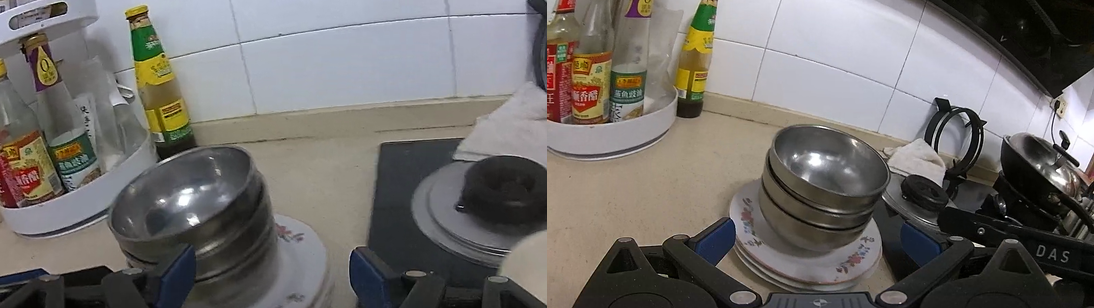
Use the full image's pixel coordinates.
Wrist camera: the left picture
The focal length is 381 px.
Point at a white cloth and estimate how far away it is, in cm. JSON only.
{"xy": [522, 127], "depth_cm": 41.5}
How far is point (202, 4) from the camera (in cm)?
57.7
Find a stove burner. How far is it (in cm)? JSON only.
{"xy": [507, 203], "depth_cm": 29.2}
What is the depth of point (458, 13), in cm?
47.6
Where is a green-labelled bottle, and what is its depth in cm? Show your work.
Location: (158, 87)
Edge pixels: (137, 86), (175, 75)
Size in pixels = sqrt((175 - 137)**2 + (86 - 75)**2) = 40 px
True size ~ 6.4 cm
Depth = focal length * true size / size in pixels = 381 * 6.4 / 40 = 61.0 cm
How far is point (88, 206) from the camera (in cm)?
48.2
